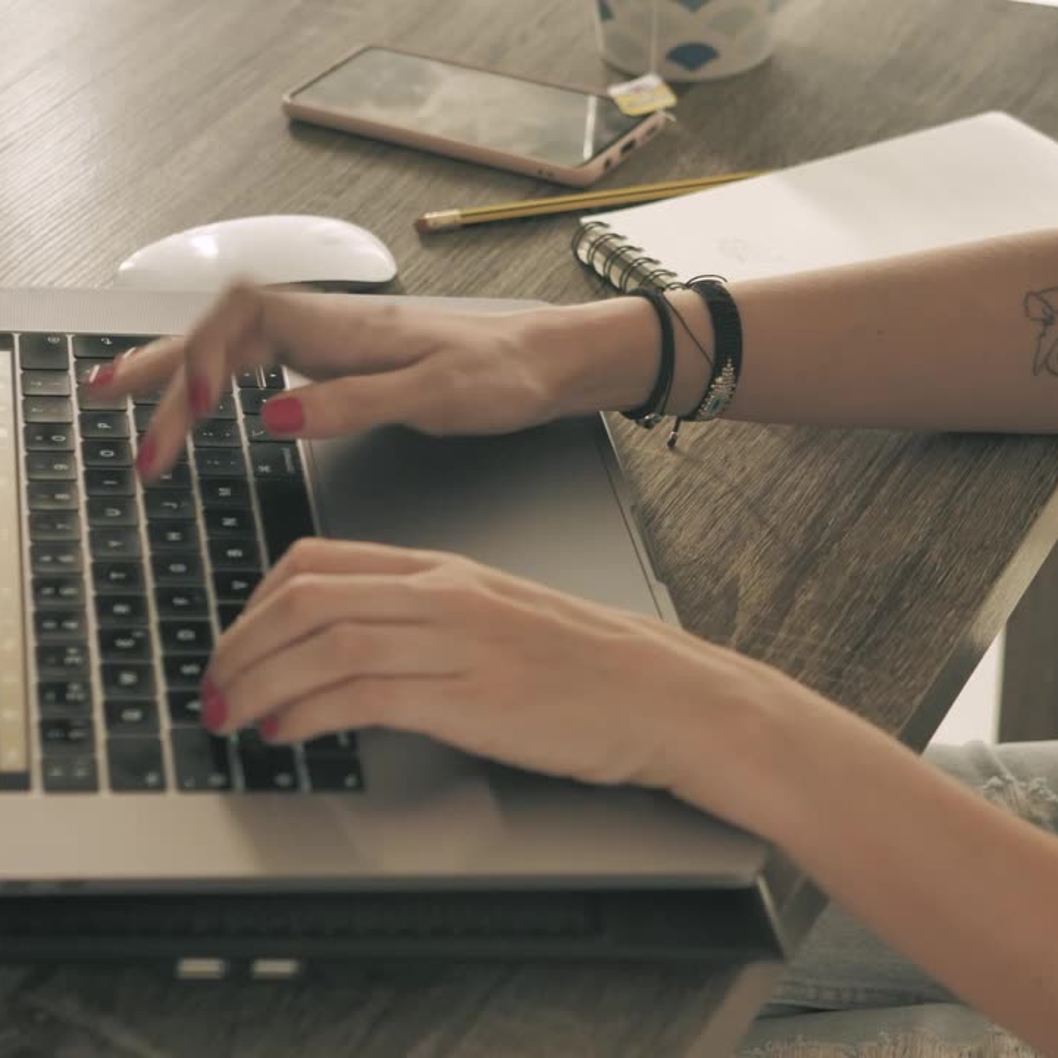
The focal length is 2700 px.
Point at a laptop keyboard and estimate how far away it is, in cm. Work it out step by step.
Location: (131, 578)
Endpoints: (87, 337), (169, 789)
Size in pixels = sqrt((169 - 87)**2 + (789 - 337)**2) = 459 px
Real size ~ 14.0 cm
Distance from the camera = focal length * real size / size in pixels = 2700 * 14.0 / 459 = 82.4 cm
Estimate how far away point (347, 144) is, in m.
1.085
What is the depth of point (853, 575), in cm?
88.8
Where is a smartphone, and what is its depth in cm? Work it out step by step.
Location: (472, 113)
Endpoints: (291, 91), (656, 132)
Size in pixels = sqrt((656 - 291)**2 + (132 - 91)**2) = 367 px
Real size ~ 14.8 cm
Distance from the camera = focal length * real size / size in pixels = 2700 * 14.8 / 367 = 108.9 cm
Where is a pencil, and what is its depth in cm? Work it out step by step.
Location: (566, 202)
Endpoints: (416, 225), (758, 175)
Size in pixels = sqrt((758 - 416)**2 + (225 - 175)**2) = 346 px
Real size ~ 13.3 cm
Distance from the camera = focal length * real size / size in pixels = 2700 * 13.3 / 346 = 103.8 cm
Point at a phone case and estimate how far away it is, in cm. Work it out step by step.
Location: (472, 149)
Endpoints: (284, 100), (660, 131)
Size in pixels = sqrt((660 - 284)**2 + (131 - 100)**2) = 377 px
Real size ~ 15.0 cm
Distance from the camera = focal length * real size / size in pixels = 2700 * 15.0 / 377 = 107.4 cm
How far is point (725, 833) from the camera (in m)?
0.769
